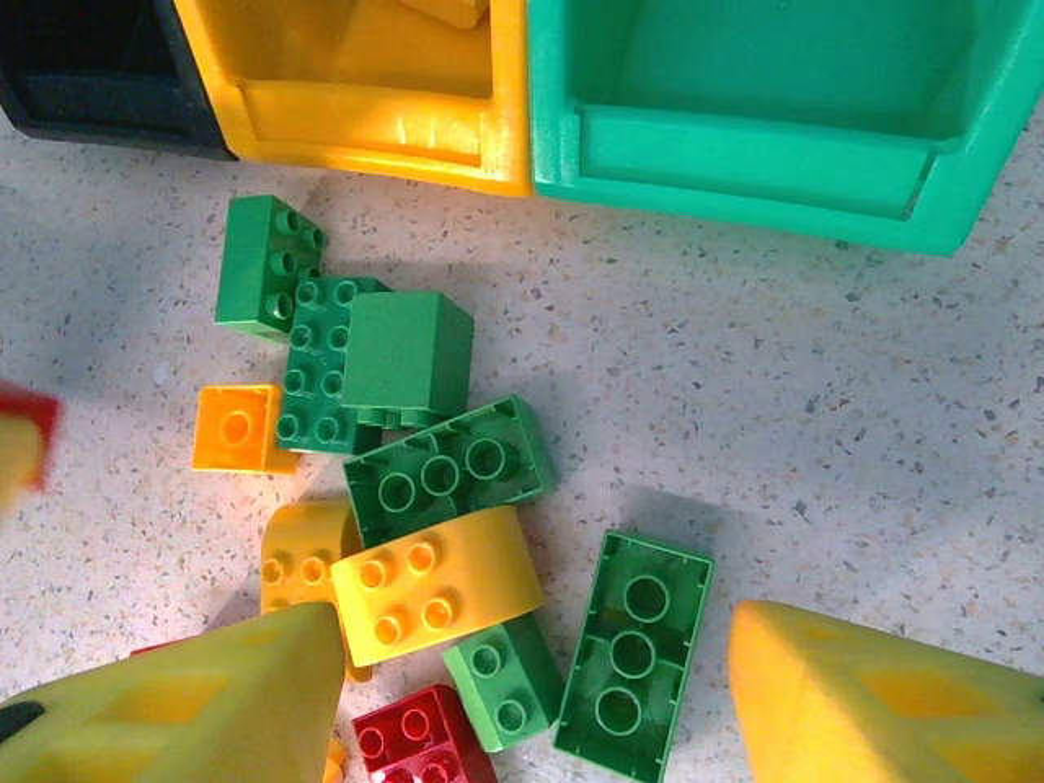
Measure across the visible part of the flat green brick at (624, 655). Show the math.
Physical span ≈ 3.2 cm
Endpoints: (577, 644), (689, 672)
Span in the image = √((689 - 577)² + (672 - 644)²) = 115 px
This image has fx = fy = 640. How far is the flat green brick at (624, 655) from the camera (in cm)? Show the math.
Depth = focal length · physical span / span in the image = 640 · 3.2 / 115 = 17.8 cm
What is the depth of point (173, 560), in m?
0.253
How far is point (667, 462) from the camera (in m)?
0.206
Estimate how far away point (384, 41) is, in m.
0.259
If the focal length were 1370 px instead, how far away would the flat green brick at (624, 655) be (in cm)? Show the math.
Depth = focal length · physical span / span in the image = 1370 · 3.2 / 115 = 38.1 cm
